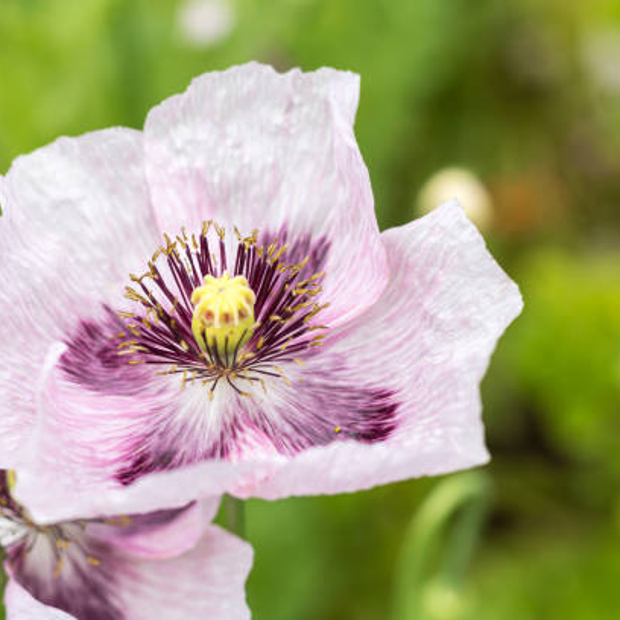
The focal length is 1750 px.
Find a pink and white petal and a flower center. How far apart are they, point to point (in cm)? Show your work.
Pink and white petal: pixel (43, 278), depth ≈ 29.1 cm
Flower center: pixel (225, 307), depth ≈ 29.1 cm
Gap across the image ≈ 3.1 cm
Depth gap = 29.1 - 29.1 = 0.0 cm
Total distance = √(gap across the image² + depth gap²) = √(3.1² + 0.0²) = 3.1 cm
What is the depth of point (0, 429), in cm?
27.3
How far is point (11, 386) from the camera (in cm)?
27.9
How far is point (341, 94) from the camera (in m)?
0.29
